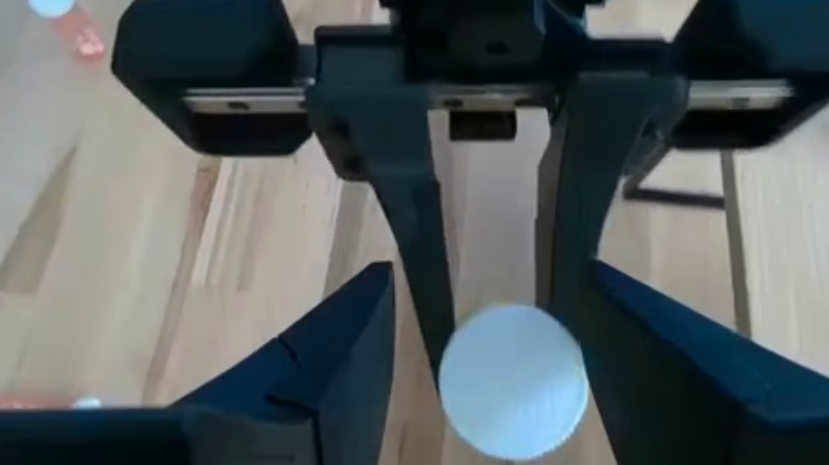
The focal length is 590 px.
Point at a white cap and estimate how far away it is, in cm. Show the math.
Location: (514, 382)
Edge pixels: (459, 329), (567, 437)
Apparent size = √((567 - 459)² + (437 - 329)²) = 153 px
Actual size ≈ 2.7 cm
Depth = focal length · actual size / apparent size = 590 · 2.7 / 153 = 10.4 cm
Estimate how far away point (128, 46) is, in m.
0.143
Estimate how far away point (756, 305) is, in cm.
25.6
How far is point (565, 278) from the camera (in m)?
0.148
